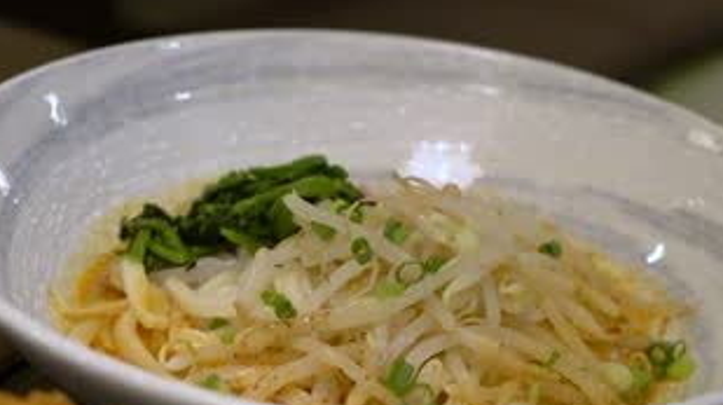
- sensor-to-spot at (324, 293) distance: 0.524 meters
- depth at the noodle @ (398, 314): 0.520 meters
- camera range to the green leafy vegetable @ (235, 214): 0.557 meters
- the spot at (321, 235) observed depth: 0.540 meters
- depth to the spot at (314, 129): 0.611 meters
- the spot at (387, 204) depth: 0.549 meters
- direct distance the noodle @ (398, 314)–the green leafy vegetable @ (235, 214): 0.060 meters
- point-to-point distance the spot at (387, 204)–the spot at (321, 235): 0.020 meters
